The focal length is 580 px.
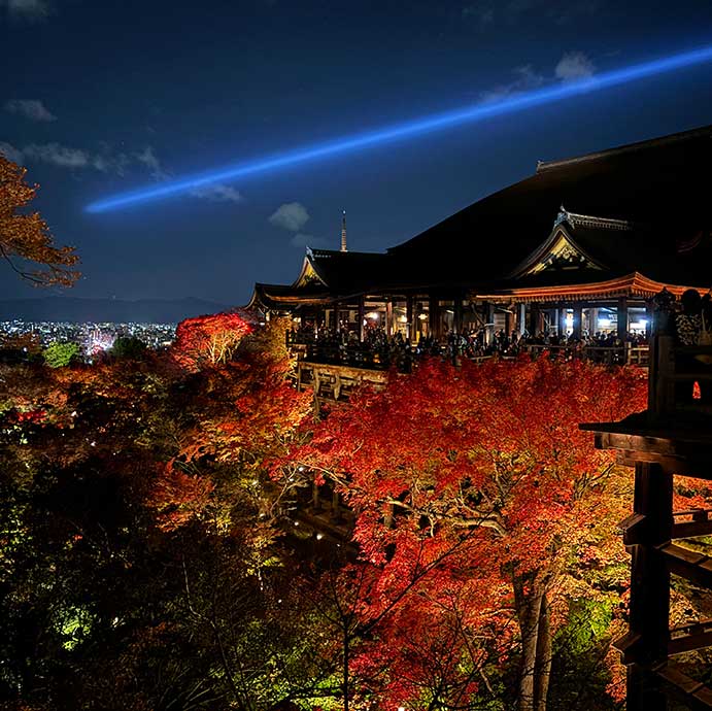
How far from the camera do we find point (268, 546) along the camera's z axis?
1939cm

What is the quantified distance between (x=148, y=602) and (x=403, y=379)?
8351 mm

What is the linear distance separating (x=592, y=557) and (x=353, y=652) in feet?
18.1

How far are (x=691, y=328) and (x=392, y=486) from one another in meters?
9.69

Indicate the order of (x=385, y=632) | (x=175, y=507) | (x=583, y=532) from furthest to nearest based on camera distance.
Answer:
1. (x=175, y=507)
2. (x=385, y=632)
3. (x=583, y=532)

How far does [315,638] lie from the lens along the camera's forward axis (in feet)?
39.9

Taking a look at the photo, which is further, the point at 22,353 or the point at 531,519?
the point at 22,353

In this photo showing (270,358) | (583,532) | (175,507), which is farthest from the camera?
(270,358)

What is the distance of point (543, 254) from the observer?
21359 millimetres

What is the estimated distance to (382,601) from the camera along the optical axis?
12750mm

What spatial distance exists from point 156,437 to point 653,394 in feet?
58.2

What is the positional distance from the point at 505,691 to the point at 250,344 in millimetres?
20665

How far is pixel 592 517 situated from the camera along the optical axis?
1065cm

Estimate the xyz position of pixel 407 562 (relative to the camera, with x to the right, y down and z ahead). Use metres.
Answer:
(1.13, 4.52, 12.66)

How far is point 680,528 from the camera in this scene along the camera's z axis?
5117 millimetres

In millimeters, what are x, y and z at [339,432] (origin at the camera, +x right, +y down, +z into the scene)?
(-458, 2130, 16047)

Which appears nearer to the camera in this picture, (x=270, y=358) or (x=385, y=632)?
(x=385, y=632)

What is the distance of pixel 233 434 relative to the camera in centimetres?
1830

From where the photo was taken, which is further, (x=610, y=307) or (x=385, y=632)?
(x=610, y=307)

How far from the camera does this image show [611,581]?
40.5 ft

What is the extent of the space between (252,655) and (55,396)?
14.1 m

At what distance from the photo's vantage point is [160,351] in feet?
112

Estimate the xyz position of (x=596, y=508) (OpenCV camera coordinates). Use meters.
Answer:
(4.47, 2.85, 10.77)
